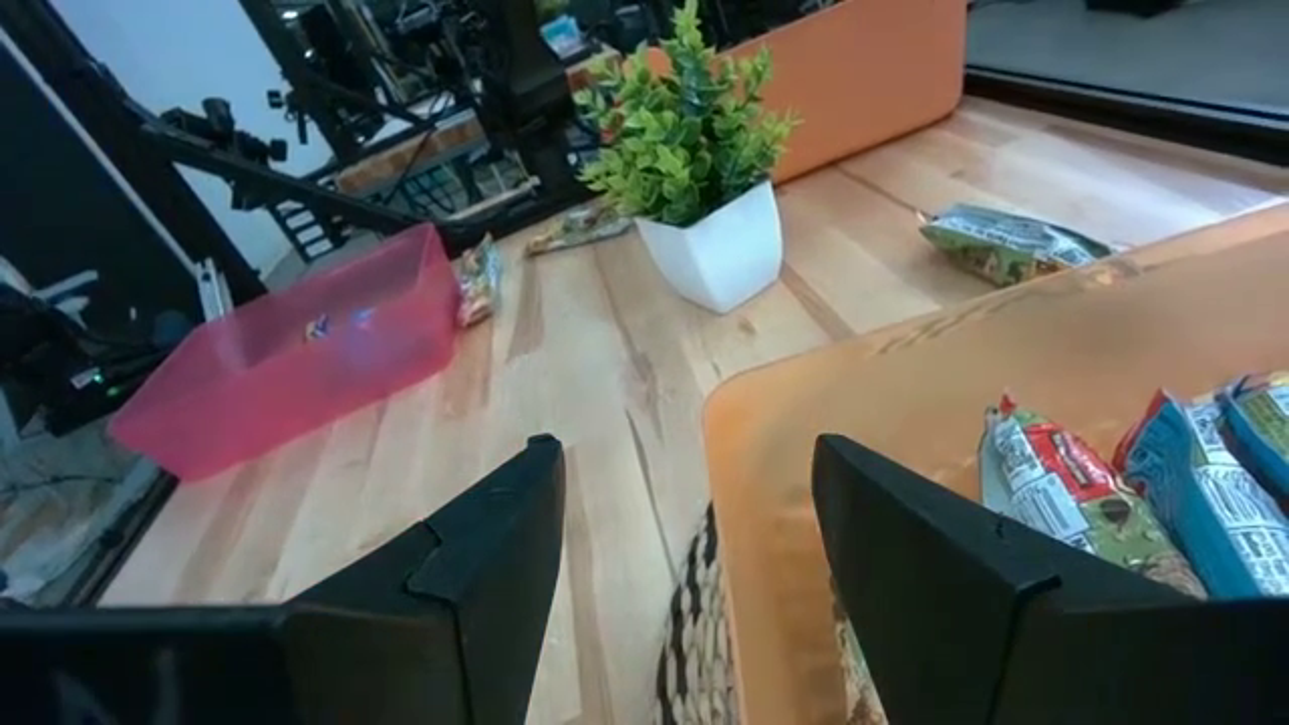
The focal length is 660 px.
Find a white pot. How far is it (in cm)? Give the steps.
Location: (718, 258)
Edges: (661, 271), (779, 237)
Size in the image = √((779 - 661)² + (271 - 237)²) = 123 px
Actual size ≈ 7.7 cm
Depth = focal length · actual size / size in the image = 660 · 7.7 / 123 = 41.3 cm
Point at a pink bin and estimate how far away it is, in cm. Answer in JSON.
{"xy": [262, 379], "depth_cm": 47.4}
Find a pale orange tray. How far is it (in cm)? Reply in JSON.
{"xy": [1130, 325], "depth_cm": 21.7}
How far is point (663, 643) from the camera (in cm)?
24.2
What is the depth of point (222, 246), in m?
0.68
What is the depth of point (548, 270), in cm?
59.2
